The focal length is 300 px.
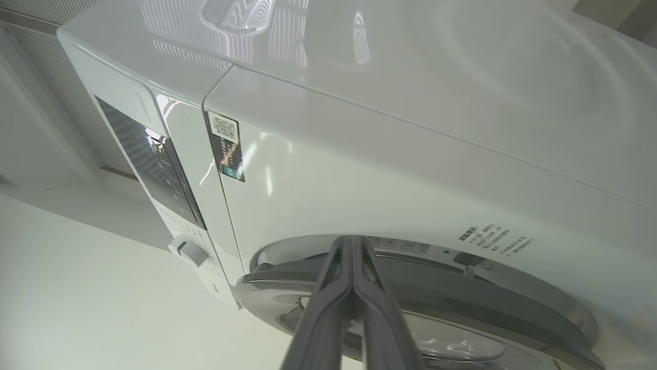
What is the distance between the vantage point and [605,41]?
0.30 metres

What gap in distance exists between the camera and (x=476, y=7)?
308mm

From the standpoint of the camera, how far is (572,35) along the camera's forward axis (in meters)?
0.30

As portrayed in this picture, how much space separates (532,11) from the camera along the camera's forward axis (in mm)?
324

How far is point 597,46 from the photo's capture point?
294 millimetres

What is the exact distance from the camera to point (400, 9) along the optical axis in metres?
0.28
